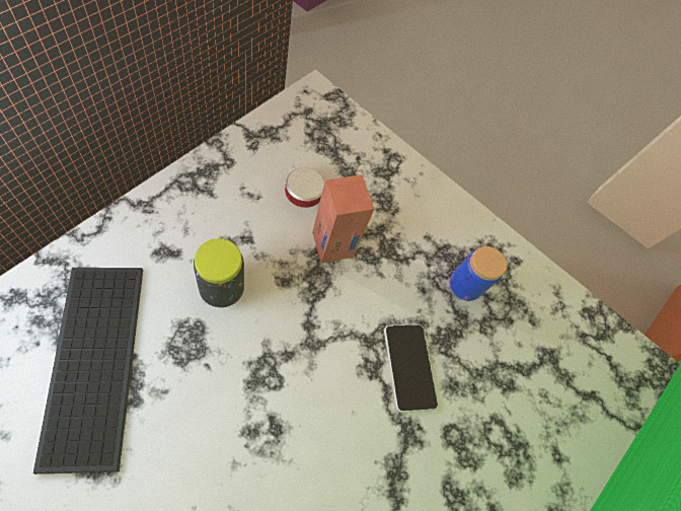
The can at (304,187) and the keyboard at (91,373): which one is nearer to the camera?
The keyboard is closer to the camera.
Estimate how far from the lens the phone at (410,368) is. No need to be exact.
About 92 centimetres from the camera.
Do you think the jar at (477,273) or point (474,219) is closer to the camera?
The jar at (477,273), I think.
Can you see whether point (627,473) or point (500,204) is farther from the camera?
That's point (500,204).
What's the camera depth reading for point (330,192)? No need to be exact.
Roughly 84 centimetres.
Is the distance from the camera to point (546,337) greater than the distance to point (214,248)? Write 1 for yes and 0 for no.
1
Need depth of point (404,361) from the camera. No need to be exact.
It's 92 centimetres away.
